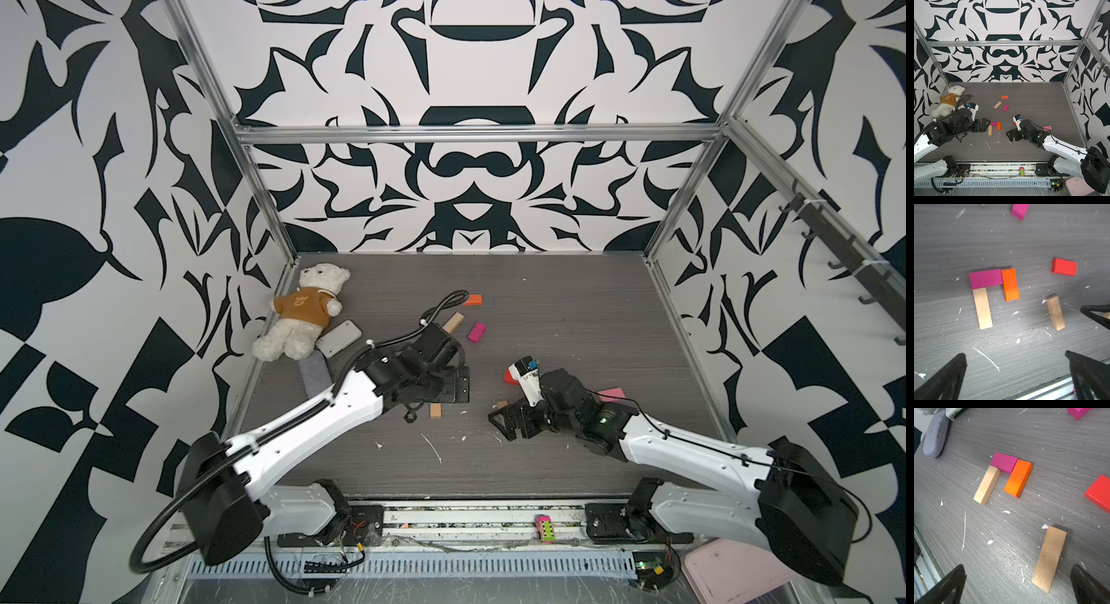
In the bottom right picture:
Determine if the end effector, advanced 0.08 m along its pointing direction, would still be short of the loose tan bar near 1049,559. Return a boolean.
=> false
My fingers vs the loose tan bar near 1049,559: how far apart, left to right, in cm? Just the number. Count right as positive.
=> +3.8
